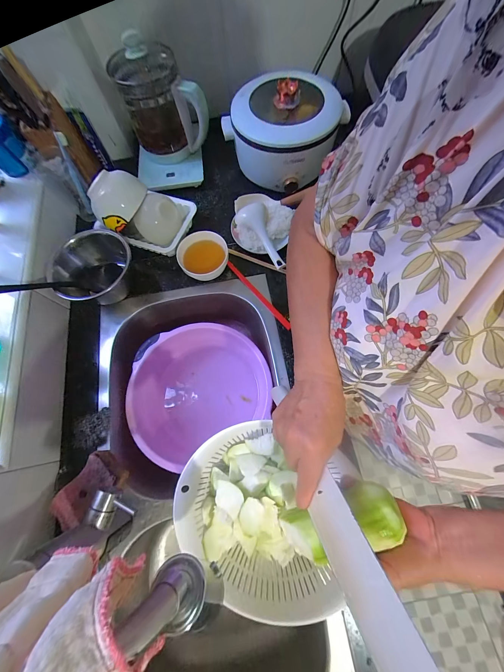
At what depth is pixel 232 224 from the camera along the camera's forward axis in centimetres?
59.6

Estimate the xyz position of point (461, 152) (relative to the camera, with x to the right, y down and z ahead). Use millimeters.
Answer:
(134, -117, 154)

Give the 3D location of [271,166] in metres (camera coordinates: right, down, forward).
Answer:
(0.047, -0.402, 0.572)

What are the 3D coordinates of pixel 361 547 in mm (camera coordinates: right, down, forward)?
(93, 180, 205)

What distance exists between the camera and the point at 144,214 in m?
0.554

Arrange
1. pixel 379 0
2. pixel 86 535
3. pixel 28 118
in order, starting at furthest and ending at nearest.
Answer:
1. pixel 379 0
2. pixel 28 118
3. pixel 86 535

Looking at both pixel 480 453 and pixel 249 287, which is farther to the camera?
pixel 249 287

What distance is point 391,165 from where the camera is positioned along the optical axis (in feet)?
0.630

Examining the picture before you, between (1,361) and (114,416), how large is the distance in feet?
0.718

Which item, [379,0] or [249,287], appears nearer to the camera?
[249,287]

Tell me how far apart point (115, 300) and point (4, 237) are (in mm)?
237

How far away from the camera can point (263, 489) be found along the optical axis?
1.272 feet

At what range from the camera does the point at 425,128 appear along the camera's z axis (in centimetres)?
16.3

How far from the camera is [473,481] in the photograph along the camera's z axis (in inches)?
9.19

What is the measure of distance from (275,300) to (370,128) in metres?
0.382

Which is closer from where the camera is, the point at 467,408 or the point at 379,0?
the point at 467,408

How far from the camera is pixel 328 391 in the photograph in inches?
10.99

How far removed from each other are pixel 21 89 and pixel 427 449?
90.2cm

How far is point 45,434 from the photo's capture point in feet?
1.503

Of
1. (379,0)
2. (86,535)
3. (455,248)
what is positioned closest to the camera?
(455,248)

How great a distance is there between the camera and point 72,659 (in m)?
0.124

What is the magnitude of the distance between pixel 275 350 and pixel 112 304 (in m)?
0.397

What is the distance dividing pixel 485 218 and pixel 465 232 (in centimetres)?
1.2
